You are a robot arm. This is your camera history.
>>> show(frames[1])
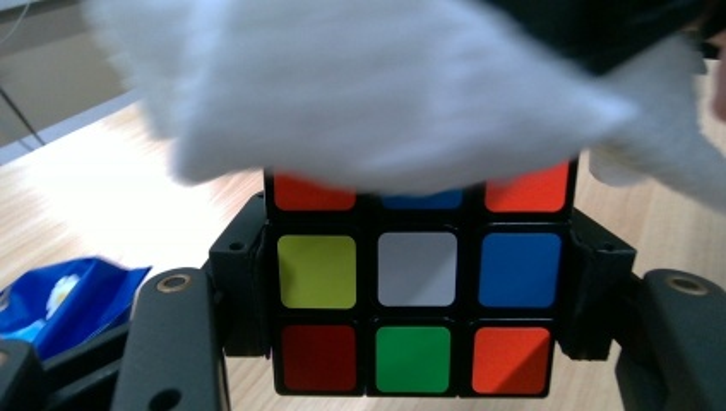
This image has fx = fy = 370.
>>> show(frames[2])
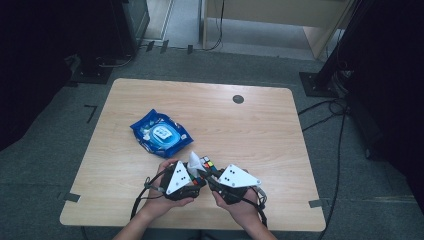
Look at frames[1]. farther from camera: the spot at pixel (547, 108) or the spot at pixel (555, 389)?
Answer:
the spot at pixel (555, 389)
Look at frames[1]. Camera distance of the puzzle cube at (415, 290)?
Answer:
roughly 7.9 cm
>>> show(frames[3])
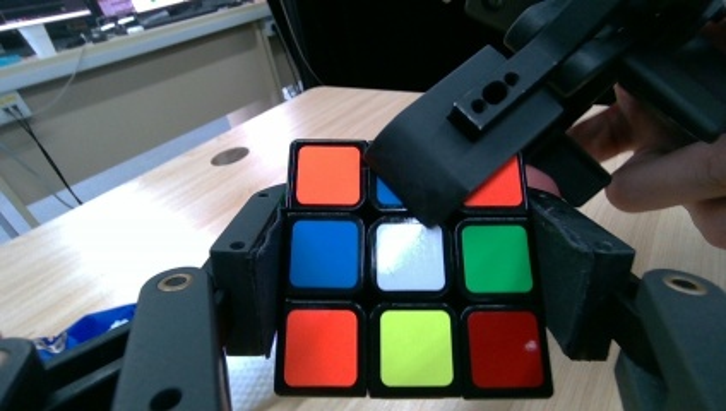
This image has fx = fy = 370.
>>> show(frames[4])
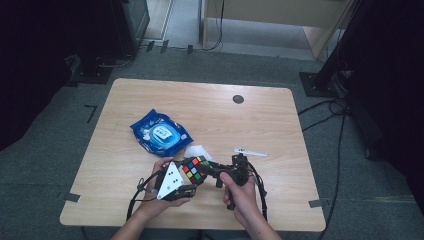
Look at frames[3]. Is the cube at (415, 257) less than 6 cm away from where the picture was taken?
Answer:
nope
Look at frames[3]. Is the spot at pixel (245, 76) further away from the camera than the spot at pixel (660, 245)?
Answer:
yep
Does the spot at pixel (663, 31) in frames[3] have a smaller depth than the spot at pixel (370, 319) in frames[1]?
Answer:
nope
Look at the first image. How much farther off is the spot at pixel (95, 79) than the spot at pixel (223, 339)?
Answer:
roughly 125.7 cm
